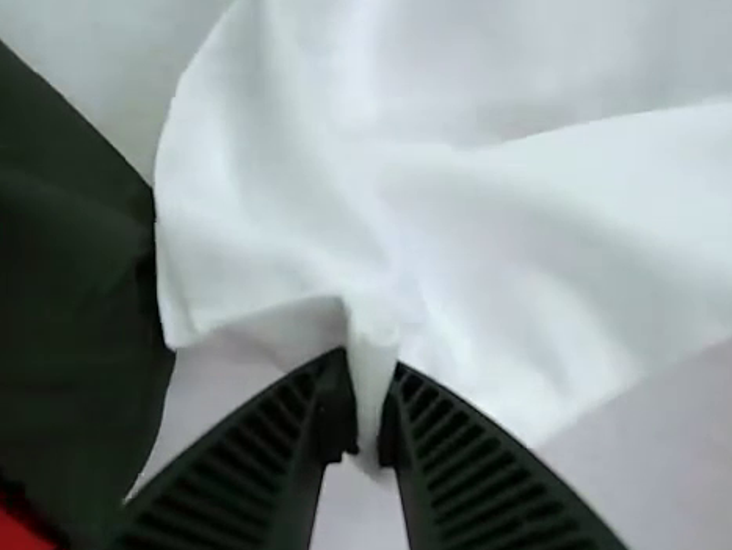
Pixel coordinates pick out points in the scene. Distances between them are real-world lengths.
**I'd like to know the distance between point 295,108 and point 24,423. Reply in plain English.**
Point 295,108 and point 24,423 sit about 0.09 meters from each other.

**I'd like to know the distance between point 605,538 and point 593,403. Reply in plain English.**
Point 605,538 and point 593,403 sit about 0.08 meters from each other.

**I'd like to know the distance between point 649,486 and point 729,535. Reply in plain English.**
Point 649,486 and point 729,535 sit about 0.03 meters from each other.

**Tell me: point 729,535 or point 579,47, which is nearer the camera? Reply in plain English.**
Between point 729,535 and point 579,47, the lens is nearest to point 579,47.

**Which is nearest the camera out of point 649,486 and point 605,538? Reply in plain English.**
Weighing point 649,486 against point 605,538 for camera distance, the nearer is point 605,538.

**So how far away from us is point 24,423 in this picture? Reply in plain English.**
The camera depth at point 24,423 is 0.16 meters.

